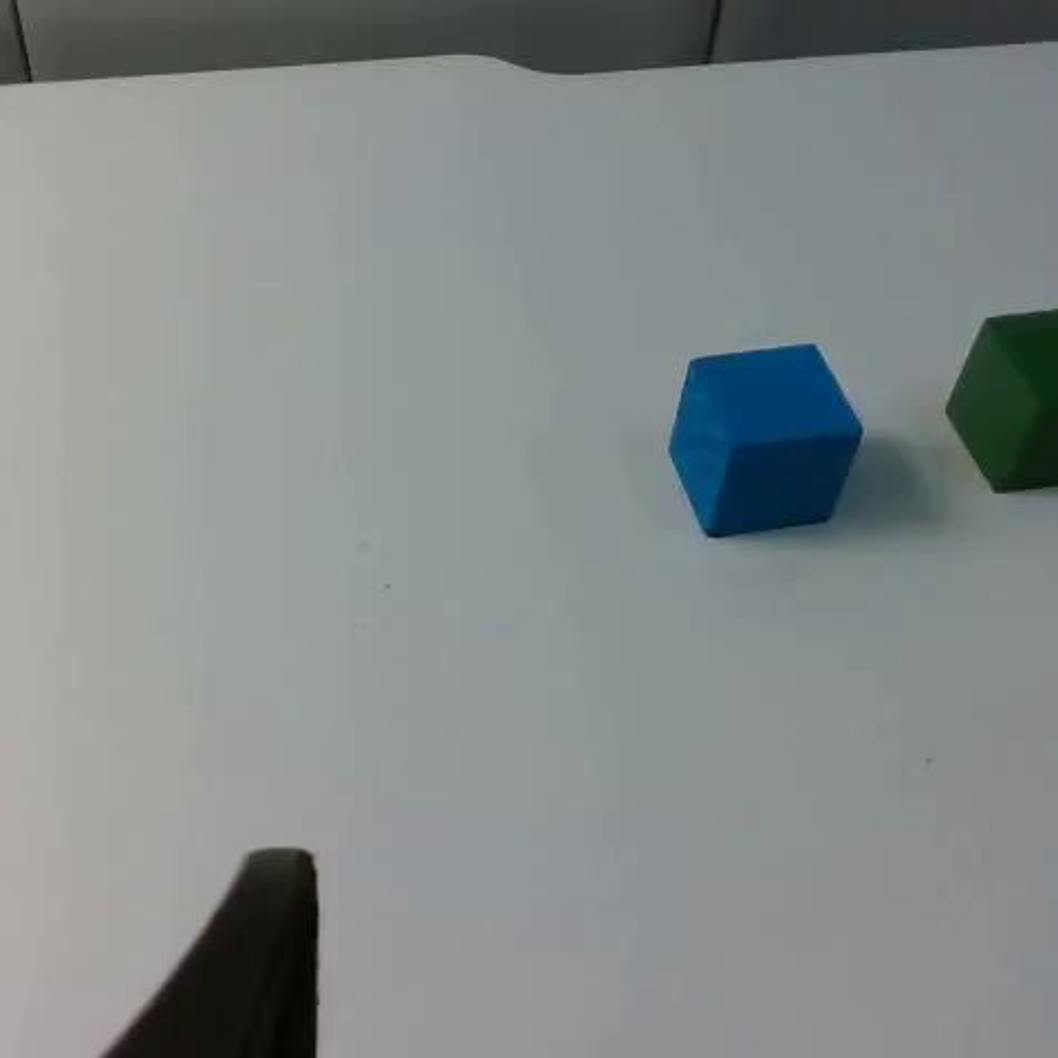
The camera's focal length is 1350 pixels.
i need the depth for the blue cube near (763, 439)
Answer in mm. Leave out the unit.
491

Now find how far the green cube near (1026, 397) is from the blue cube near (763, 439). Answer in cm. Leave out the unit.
10.9

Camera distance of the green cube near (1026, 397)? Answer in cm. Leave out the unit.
51.4

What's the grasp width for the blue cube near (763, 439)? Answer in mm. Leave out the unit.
76

